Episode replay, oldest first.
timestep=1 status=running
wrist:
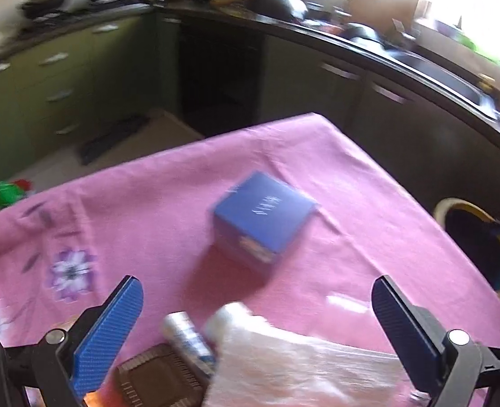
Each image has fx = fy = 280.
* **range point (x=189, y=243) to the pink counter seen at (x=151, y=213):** 6 centimeters.
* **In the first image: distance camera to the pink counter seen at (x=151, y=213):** 30 centimeters.
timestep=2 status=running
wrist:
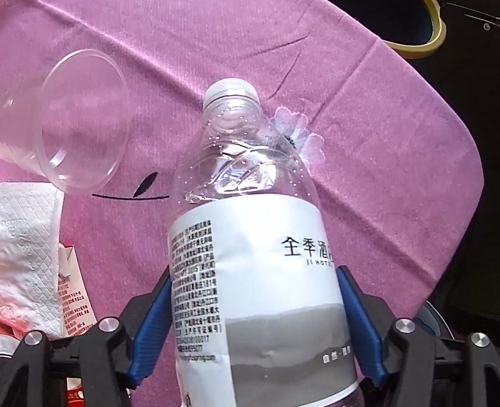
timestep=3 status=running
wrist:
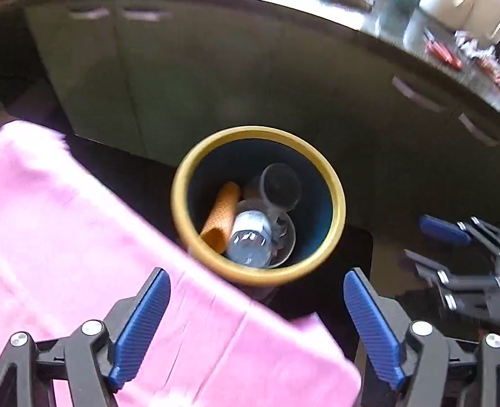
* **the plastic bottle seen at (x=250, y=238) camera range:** 36 centimeters.
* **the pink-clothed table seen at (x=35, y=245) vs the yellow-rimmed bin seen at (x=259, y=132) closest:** The pink-clothed table.
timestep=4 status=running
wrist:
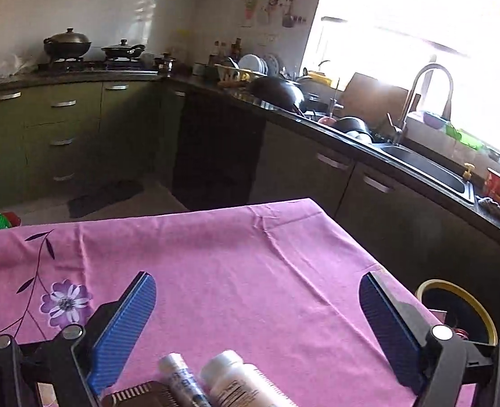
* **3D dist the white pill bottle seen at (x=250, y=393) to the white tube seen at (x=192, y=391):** 4 centimeters.
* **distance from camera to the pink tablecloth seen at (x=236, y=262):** 35 centimeters.
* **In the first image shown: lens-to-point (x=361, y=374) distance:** 16 centimeters.
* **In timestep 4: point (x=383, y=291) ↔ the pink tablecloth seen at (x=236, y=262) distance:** 28 centimeters.
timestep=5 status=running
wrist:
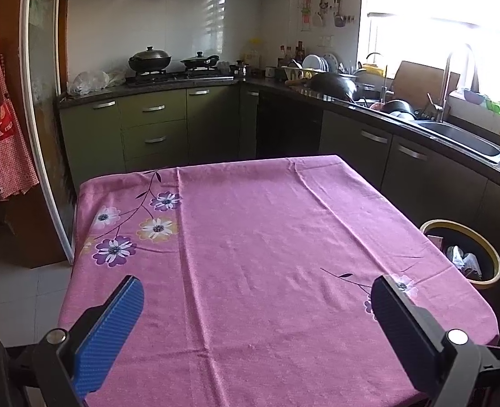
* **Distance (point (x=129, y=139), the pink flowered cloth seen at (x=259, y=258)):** 158 centimeters.
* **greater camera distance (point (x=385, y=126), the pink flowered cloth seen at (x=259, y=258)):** Point (x=385, y=126).
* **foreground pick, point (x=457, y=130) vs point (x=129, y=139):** Point (x=457, y=130).
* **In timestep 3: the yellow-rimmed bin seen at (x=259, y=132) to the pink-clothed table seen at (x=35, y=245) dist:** 34 centimeters.
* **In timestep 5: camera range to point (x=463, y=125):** 101 centimeters.
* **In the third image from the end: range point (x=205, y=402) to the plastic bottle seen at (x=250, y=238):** 21 centimeters.
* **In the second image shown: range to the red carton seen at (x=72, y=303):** 14 centimeters.
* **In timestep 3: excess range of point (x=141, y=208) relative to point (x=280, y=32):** 50 centimeters.
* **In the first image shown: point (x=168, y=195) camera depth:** 32 centimeters.
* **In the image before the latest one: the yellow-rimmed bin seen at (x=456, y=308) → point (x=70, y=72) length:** 185 centimeters.
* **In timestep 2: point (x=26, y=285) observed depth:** 11 centimeters.
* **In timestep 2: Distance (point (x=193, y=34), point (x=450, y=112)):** 21 centimeters.
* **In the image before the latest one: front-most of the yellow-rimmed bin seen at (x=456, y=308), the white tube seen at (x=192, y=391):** The white tube.
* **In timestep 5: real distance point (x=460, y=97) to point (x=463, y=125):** 15 centimeters.
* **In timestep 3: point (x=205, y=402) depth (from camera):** 20 centimeters.
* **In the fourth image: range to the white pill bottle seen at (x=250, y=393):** 16 centimeters.
